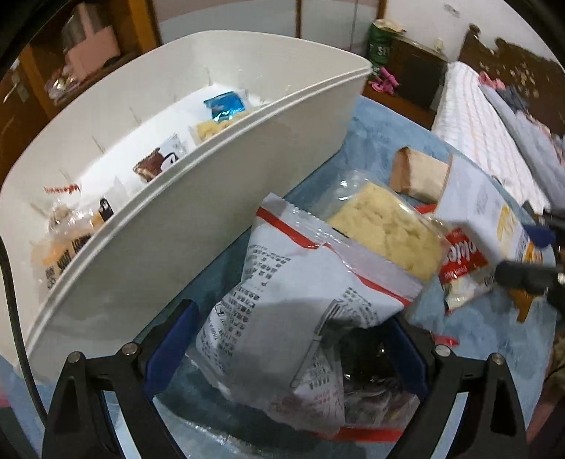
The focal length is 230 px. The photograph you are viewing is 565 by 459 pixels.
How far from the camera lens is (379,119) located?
0.22 m

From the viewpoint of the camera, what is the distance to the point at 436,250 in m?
0.12

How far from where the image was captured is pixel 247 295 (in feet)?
0.27

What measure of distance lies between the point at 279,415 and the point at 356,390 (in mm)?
54

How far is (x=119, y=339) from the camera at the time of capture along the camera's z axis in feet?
0.32

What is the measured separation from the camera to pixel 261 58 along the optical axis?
186 millimetres

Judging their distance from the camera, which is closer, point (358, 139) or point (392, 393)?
point (392, 393)

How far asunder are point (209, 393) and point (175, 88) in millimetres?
331

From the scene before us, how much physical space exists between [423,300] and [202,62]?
0.36 m

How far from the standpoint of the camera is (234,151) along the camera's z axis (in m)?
0.09

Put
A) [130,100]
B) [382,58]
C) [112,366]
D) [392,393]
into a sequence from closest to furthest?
[112,366], [392,393], [130,100], [382,58]

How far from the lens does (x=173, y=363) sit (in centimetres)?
7.4

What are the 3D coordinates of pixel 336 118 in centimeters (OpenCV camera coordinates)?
(3.6, -7.6, 13.7)

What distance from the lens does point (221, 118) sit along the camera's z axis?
0.637 feet

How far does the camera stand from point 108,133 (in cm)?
20.0

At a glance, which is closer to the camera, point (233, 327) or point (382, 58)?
point (233, 327)

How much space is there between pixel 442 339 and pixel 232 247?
0.16 metres

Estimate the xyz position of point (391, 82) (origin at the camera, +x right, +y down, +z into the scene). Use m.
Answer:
(0.951, -1.318, 1.521)

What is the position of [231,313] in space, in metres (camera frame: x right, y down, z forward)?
(-0.020, 0.032, 0.082)

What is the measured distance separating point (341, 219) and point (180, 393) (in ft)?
0.48

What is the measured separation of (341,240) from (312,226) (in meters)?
0.02

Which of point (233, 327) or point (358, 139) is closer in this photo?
point (233, 327)

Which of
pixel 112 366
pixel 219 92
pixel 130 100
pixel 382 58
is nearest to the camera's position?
pixel 112 366
